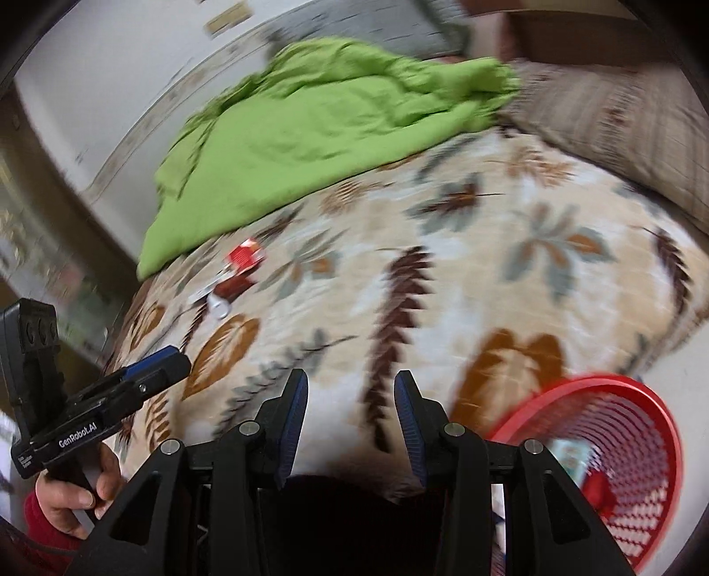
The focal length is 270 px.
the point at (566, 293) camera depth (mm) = 202
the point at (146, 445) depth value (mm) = 310
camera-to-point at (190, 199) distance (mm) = 653
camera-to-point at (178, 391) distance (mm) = 343
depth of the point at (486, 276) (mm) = 254
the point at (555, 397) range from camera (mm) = 151
